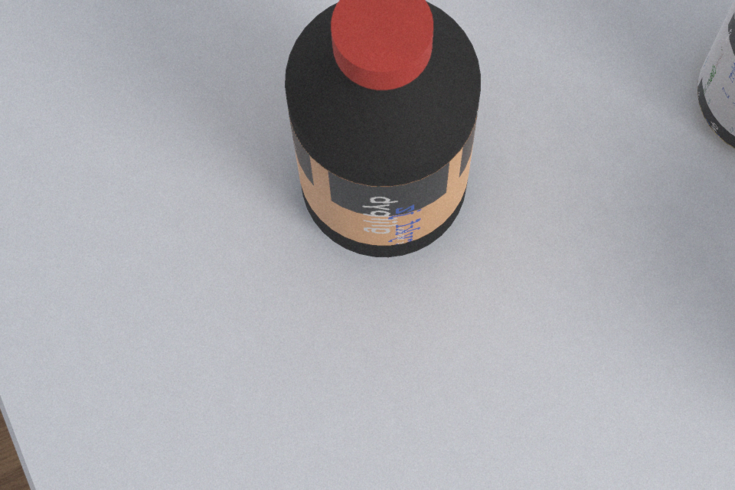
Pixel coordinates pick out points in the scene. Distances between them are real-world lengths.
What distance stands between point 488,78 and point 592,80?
0.040 metres

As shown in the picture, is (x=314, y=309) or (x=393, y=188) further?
(x=314, y=309)

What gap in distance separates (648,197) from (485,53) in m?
0.084

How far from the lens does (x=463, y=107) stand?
460mm

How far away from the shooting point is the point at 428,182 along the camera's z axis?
478 mm

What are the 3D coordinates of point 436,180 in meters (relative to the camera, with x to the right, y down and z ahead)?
(0.022, -0.021, 0.480)

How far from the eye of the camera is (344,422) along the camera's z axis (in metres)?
0.527

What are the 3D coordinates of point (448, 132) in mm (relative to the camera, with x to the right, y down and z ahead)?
(25, -35, 458)

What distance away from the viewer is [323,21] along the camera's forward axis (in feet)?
1.527

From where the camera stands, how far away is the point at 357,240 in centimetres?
52.9

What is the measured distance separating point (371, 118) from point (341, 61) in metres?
0.022

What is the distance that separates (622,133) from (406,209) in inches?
4.28

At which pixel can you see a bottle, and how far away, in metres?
[383, 122], 0.448 metres

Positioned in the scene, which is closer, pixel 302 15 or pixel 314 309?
pixel 314 309

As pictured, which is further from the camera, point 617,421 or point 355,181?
point 617,421

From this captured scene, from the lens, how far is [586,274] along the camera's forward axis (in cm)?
54.2

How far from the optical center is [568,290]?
54.0 cm

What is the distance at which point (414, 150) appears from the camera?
0.456 meters
